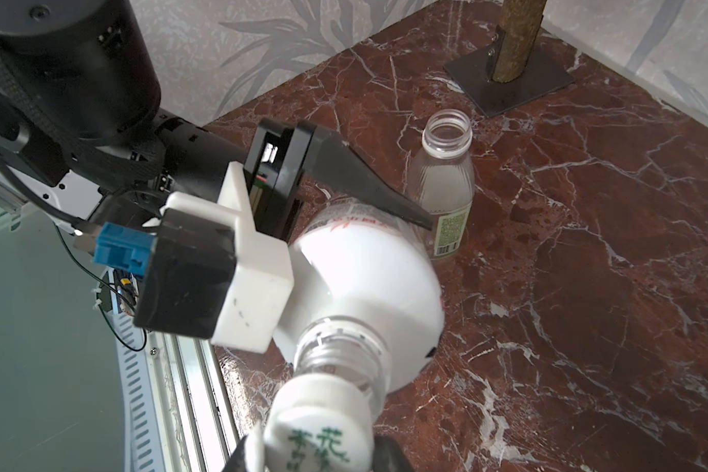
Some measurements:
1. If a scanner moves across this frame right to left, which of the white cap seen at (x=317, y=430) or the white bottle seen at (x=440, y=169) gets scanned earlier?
The white bottle.
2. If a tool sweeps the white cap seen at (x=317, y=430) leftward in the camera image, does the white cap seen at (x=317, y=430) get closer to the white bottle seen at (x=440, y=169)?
No.
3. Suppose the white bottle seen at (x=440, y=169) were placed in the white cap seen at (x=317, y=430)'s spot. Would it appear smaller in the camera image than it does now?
No.
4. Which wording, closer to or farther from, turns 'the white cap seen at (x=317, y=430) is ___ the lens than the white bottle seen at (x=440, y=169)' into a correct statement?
Closer to.
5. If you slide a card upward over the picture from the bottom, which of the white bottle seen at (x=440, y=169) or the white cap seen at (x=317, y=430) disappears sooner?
The white cap.
